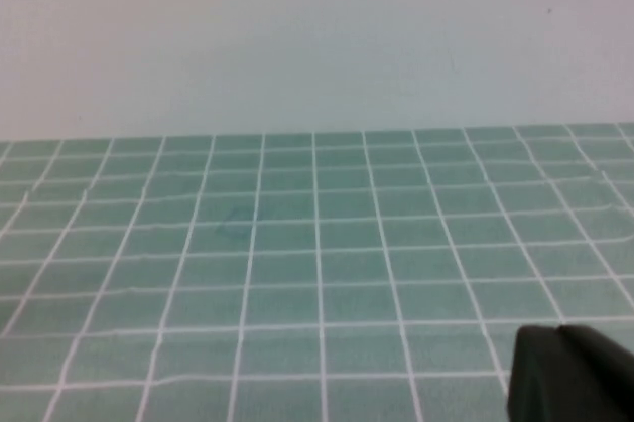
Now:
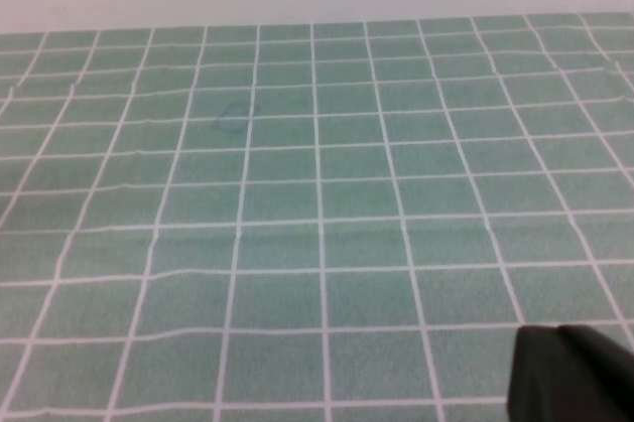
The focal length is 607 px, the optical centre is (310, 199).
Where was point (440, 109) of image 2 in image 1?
[436, 215]
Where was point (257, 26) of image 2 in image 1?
[262, 135]
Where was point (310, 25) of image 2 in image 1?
[312, 134]
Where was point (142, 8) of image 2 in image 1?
[155, 118]
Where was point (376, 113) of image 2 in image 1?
[375, 218]
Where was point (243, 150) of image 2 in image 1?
[247, 254]
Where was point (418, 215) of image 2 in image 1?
[417, 320]
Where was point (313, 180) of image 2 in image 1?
[315, 285]
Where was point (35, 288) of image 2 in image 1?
[40, 393]
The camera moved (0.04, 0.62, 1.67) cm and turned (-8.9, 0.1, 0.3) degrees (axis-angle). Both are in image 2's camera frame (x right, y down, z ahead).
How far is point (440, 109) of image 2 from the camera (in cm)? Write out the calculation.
Match in image 1: (436, 215)
Lens distortion: small
Without the rotation = (436, 215) rotated by (8.9, -0.1, -0.3) degrees = (436, 120)
Disparity in y = 120 - 109 = 11 px
Pixels from centre = 120 - 199 = -79 px
Depth = (focal length * move down - pixels from centre * move ahead) / disparity = (607 * 0.62 - (-79) * 1.67) / 11 = (376.34 - (-131.93)) / 11 = 508.27 / 11 = 46.2 cm
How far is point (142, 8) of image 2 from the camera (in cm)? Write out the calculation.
Match in image 1: (155, 118)
Lens distortion: small
Without the rotation = (155, 118) rotated by (8.9, -0.1, -0.3) degrees = (148, 20)
Disparity in y = 20 - 8 = 12 px
Pixels from centre = 20 - 199 = -179 px
Depth = (focal length * move down - pixels from centre * move ahead) / disparity = (607 * 0.62 - (-179) * 1.67) / 12 = (376.34 - (-298.93)) / 12 = 675.27 / 12 = 56.3 cm
